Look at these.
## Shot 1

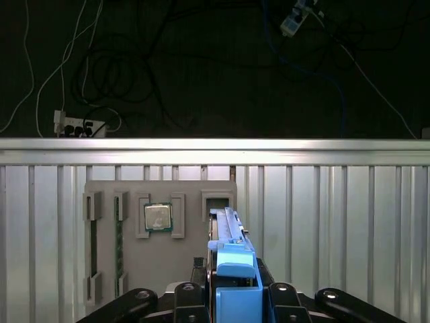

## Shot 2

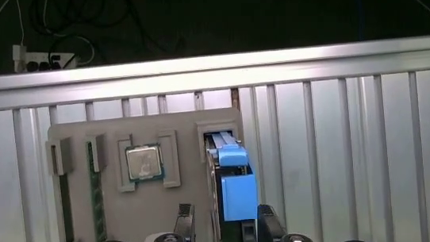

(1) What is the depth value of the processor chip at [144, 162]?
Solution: 32.1 centimeters.
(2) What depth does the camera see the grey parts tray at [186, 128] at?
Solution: 33.3 centimeters.
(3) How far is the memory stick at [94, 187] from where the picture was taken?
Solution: 31.6 centimeters.
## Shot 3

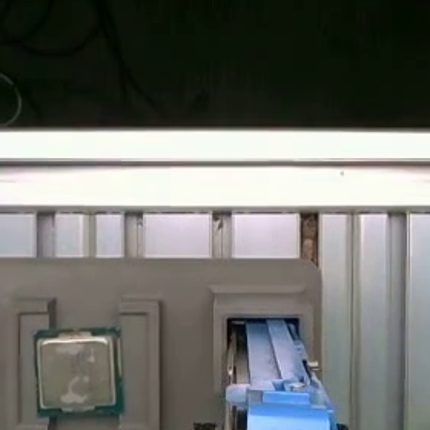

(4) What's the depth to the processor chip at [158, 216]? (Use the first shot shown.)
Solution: 34.9 centimeters.
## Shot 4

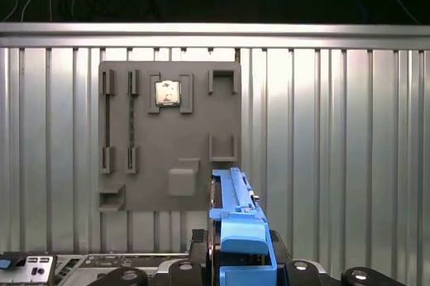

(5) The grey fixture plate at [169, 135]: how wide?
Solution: 20.2 centimeters.
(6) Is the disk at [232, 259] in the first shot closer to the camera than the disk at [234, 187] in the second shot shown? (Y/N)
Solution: Y.
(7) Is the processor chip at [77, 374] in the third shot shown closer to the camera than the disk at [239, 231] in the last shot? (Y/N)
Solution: N.
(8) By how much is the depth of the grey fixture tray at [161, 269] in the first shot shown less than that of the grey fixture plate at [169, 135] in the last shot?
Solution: 11.2 centimeters.
